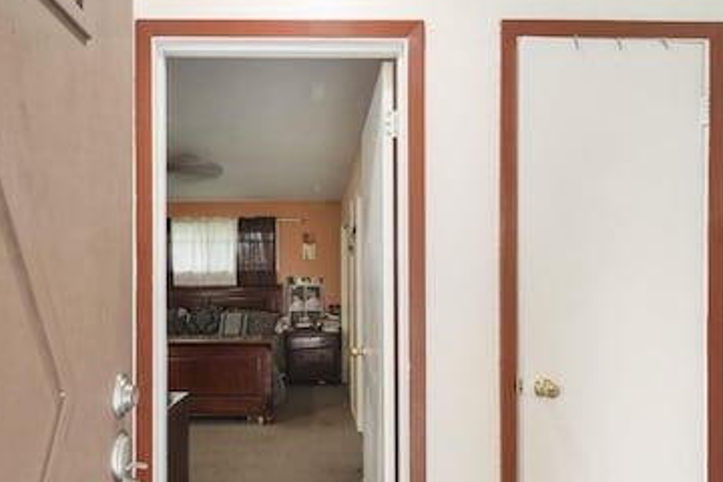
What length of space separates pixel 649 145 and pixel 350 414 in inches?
149

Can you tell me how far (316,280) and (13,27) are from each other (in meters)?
6.72

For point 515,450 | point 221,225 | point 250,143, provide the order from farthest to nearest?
point 221,225, point 250,143, point 515,450

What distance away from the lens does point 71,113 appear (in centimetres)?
76

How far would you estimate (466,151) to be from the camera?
1.81m

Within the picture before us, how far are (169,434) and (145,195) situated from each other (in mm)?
934

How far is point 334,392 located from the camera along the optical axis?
19.5 ft

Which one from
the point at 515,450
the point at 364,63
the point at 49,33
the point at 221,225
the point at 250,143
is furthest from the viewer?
the point at 221,225

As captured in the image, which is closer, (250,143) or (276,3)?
(276,3)

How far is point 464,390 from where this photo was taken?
177 centimetres

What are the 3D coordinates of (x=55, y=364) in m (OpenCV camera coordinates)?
(-0.43, 0.17, 0.68)

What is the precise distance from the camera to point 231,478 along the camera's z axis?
3.20m

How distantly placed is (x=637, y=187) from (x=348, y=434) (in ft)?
10.4

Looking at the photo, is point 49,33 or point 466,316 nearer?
point 49,33

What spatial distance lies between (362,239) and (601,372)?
5.12 feet

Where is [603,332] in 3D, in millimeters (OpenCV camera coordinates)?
(781, 305, 1800)

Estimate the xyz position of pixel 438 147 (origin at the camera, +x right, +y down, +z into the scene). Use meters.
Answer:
(0.25, -0.31, 1.81)

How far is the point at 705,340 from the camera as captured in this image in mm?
1849

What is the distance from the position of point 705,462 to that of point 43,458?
200 centimetres

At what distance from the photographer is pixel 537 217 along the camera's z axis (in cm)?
180

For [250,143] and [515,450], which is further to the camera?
[250,143]

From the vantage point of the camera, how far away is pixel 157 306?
1.73 m

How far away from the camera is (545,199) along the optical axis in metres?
1.81
